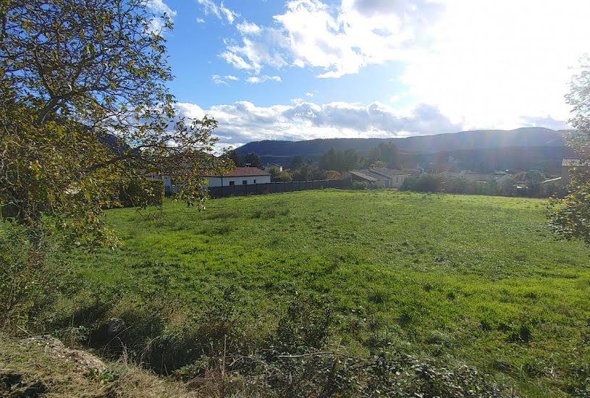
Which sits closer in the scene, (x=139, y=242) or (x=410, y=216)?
(x=139, y=242)

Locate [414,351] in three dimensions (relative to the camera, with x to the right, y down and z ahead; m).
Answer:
(1.95, 2.48, 5.05)

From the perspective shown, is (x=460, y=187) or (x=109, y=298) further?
(x=460, y=187)

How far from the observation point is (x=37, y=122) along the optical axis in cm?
403

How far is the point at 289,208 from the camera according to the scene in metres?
22.1

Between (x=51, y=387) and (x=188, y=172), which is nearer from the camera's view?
(x=51, y=387)

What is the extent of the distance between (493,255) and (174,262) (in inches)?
439

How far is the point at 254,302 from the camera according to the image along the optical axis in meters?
6.98

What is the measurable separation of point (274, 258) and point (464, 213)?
1529 cm

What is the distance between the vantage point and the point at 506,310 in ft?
21.9

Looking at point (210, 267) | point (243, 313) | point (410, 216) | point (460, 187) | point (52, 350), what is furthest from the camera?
point (460, 187)

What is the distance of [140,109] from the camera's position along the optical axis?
16.0ft

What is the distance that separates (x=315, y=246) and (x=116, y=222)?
12.0 meters

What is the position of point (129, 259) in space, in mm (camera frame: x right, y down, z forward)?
(-5584, 2036, 10445)

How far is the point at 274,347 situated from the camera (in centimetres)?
415

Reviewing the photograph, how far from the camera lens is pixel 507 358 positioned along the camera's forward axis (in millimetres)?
4926

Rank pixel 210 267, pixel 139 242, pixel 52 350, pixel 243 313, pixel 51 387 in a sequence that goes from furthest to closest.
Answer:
1. pixel 139 242
2. pixel 210 267
3. pixel 243 313
4. pixel 52 350
5. pixel 51 387

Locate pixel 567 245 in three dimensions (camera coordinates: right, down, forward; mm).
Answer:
(10985, 1884, 12516)

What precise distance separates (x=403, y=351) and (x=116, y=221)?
17877mm

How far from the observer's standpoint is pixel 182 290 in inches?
303

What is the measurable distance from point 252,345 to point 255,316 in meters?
1.16

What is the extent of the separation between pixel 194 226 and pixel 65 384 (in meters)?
14.2

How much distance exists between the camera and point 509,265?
10086 mm
